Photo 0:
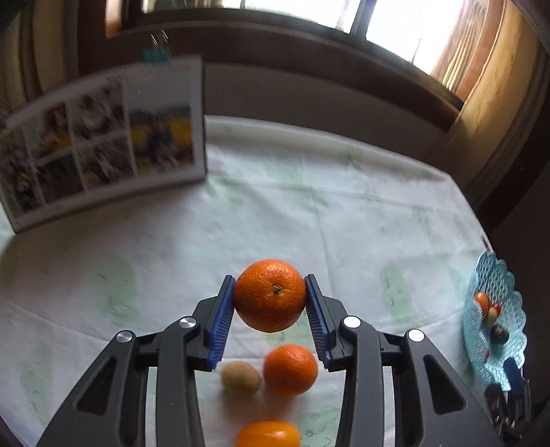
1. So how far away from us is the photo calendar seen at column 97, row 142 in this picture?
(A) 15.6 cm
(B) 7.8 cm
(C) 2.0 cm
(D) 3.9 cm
A
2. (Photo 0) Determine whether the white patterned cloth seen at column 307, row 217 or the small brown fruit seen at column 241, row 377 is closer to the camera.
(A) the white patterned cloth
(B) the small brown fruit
B
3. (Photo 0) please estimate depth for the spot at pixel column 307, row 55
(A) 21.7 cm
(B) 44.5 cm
B
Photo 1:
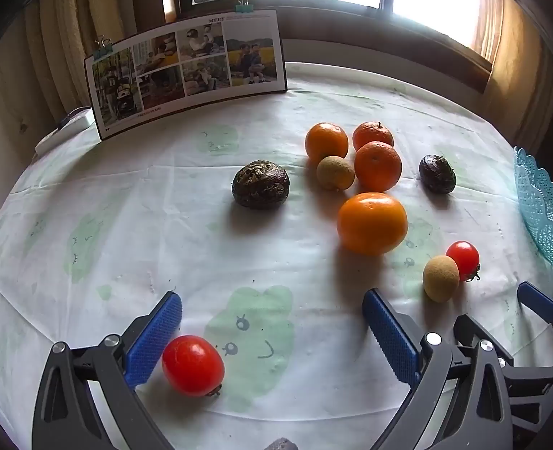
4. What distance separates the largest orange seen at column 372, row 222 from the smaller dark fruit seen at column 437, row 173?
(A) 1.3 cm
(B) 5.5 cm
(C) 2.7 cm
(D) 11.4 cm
D
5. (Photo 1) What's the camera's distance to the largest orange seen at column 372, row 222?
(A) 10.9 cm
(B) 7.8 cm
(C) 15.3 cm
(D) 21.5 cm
A
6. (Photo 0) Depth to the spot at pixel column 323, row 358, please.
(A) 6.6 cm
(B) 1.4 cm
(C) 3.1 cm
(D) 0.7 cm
A
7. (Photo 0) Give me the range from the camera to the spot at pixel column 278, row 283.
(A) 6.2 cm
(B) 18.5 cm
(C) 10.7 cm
C
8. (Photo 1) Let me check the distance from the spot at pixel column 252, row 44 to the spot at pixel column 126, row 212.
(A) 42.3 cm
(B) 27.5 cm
B
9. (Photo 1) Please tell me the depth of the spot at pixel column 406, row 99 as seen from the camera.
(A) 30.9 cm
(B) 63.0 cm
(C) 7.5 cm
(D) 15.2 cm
A
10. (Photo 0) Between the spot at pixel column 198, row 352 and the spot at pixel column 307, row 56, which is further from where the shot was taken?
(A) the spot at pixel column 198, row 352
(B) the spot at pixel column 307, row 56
B
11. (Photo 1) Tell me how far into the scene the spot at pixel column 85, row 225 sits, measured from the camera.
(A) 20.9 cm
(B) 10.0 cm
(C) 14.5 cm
C
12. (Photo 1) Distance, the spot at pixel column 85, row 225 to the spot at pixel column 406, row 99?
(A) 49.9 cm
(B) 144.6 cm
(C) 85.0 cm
A
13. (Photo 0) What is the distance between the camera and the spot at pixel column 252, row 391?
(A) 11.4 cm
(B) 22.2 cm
A
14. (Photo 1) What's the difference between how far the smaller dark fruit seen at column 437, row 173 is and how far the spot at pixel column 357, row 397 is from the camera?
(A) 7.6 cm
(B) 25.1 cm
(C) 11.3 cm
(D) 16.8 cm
A
